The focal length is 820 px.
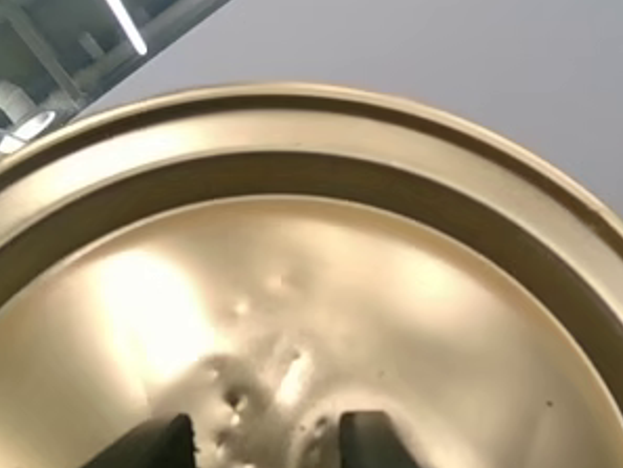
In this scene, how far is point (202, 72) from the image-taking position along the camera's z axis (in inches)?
18.00

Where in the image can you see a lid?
(307, 261)

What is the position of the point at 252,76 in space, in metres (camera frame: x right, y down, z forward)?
(-0.032, -0.087, 0.458)

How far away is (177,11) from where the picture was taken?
13.665ft

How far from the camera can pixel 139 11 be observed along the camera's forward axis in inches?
163.13

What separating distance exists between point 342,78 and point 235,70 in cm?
5.9

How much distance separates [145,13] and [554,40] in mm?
3926

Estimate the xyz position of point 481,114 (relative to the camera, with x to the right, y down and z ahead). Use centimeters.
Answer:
(9.8, -6.9, 46.9)

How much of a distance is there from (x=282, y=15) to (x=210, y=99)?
0.312 meters

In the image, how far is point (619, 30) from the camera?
0.475 m

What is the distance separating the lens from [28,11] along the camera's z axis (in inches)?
160.50

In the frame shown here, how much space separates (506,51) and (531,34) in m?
0.018

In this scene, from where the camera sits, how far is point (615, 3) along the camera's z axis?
0.475 meters

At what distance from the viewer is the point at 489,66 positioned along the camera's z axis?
0.469m

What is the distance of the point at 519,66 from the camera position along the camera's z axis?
0.471m
